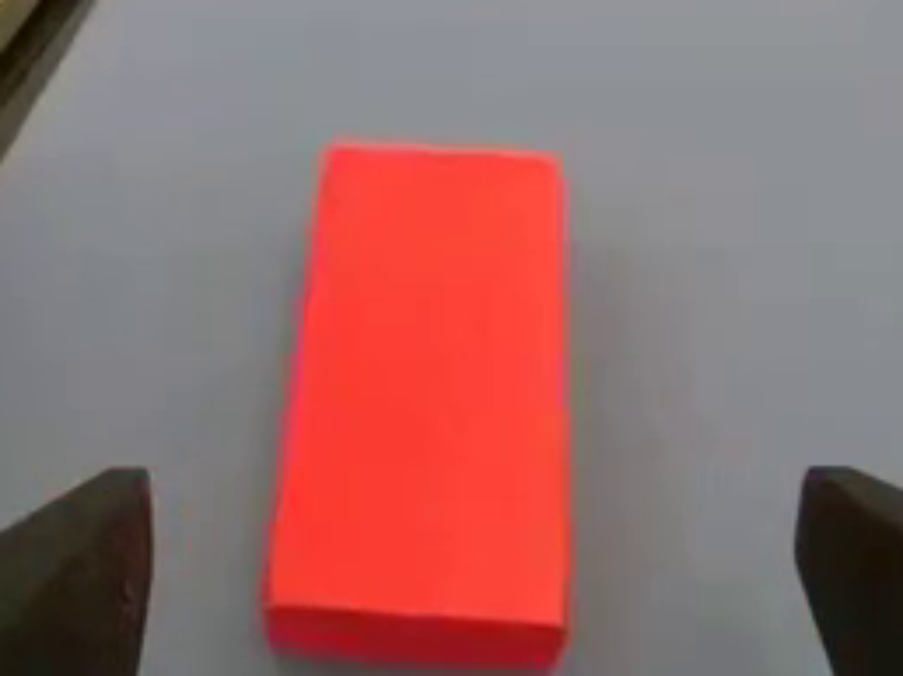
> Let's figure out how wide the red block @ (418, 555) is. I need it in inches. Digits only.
1.2
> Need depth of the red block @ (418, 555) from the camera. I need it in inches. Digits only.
4.5
